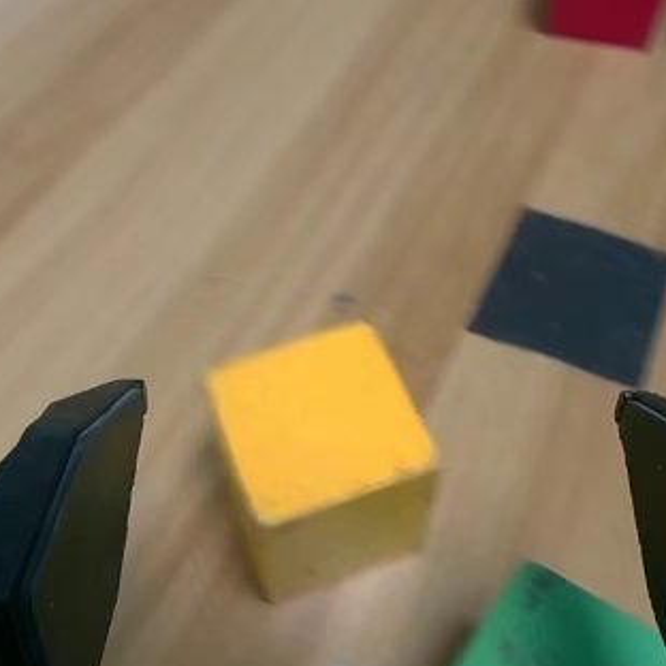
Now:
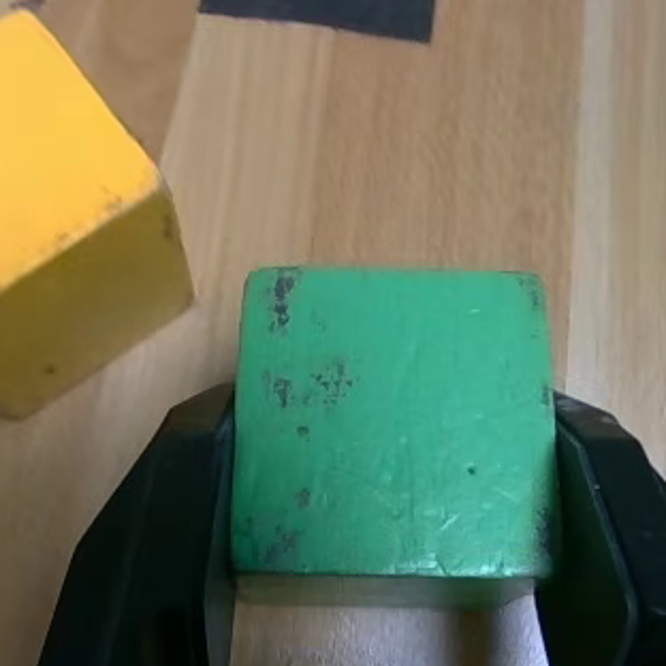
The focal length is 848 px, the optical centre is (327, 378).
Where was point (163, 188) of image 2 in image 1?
[439, 469]
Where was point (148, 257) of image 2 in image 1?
[409, 510]
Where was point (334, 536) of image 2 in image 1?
out of view
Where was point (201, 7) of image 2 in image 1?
[469, 327]
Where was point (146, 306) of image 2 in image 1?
[391, 543]
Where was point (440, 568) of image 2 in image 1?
out of view
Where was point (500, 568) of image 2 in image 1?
out of view
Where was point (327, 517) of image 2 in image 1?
out of view
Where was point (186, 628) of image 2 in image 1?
on the gripper
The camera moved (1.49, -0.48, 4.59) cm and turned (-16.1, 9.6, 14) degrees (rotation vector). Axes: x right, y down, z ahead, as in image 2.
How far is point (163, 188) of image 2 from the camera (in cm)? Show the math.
Same point in image 1: (439, 469)
Lens distortion: small
Corrected for the turn = (439, 469) rotated by (16.1, -9.6, -14) degrees = (287, 218)
Parallax in x = 287 − 163 = 124 px
Pixels from centre = 287 − 327 = -40 px
Depth = (focal length × move right − pixels from centre × move ahead) / parallax = (848 × 1.49 − (-40) × 4.59) / 124 = (1263.52 − (-183.6)) / 124 = 1447.12 / 124 = 11.7 cm
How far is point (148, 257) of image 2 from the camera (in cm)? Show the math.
Same point in image 1: (409, 510)
Lens distortion: small
Corrected for the turn = (409, 510) rotated by (16.1, -9.6, -14) degrees = (267, 266)
Parallax in x = 267 − 148 = 119 px
Pixels from centre = 267 − 327 = -60 px
Depth = (focal length × move right − pixels from centre × move ahead) / parallax = (848 × 1.49 − (-60) × 4.59) / 119 = (1263.52 − (-275.4)) / 119 = 1538.92 / 119 = 12.9 cm
